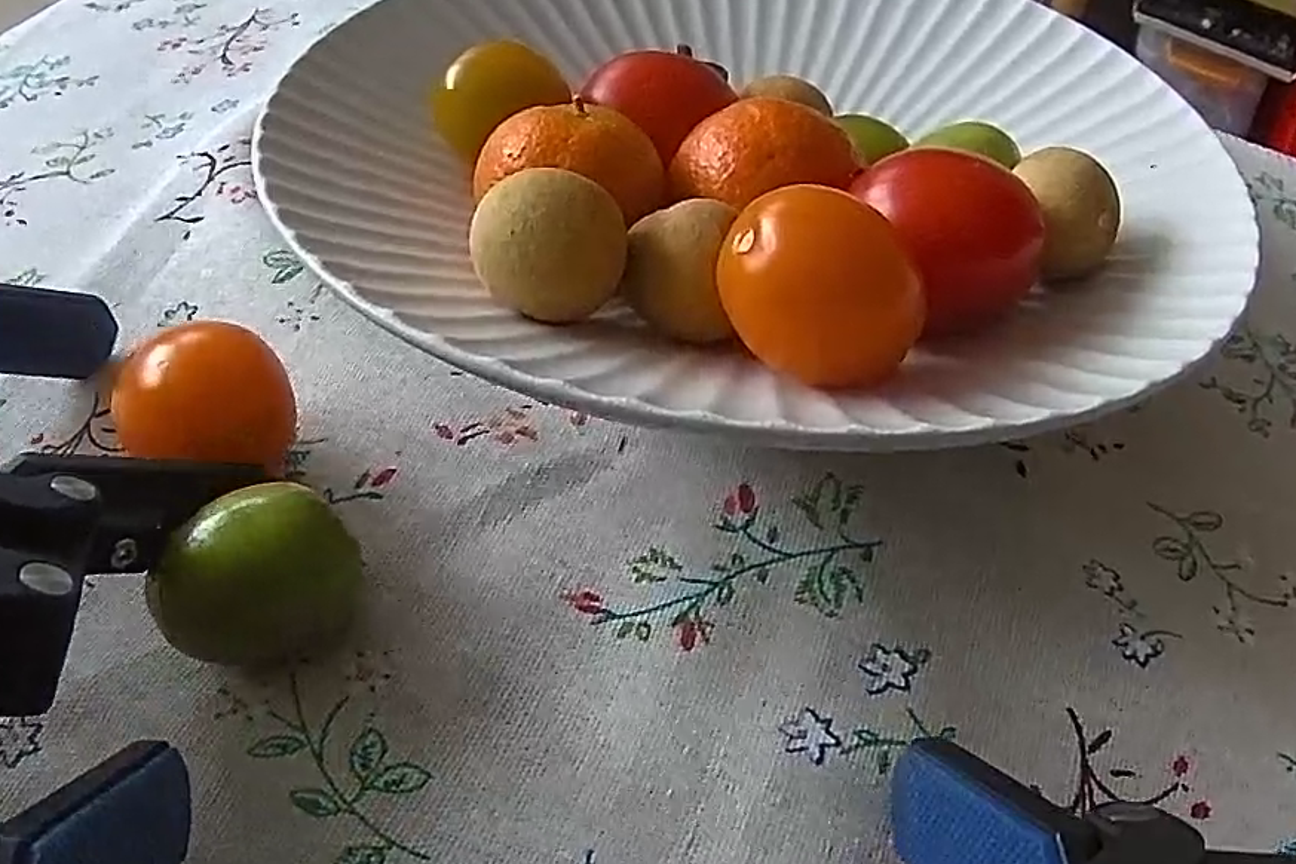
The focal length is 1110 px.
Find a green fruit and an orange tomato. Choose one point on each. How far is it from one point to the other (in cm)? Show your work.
Green fruit: at (256, 579), depth ≈ 15.9 cm
Orange tomato: at (817, 284), depth ≈ 15.5 cm
Gap across the image ≈ 9.2 cm
Depth gap = 15.9 − 15.5 = 0.4 cm
Total distance = √(gap across the image² + depth gap²) = √(9.2² + 0.4²) = 9.2 cm
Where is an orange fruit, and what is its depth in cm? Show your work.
Location: (594, 143)
Opposite edges: (484, 144), (664, 173)
Size in the image = √((664 − 484)² + (173 − 144)²) = 182 px
True size ≈ 3.4 cm
Depth = focal length × true size / size in the image = 1110 × 3.4 / 182 = 20.7 cm
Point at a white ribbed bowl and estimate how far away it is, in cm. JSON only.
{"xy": [907, 42], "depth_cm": 26.3}
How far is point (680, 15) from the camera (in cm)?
27.5
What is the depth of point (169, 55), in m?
0.344
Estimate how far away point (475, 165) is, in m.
0.208
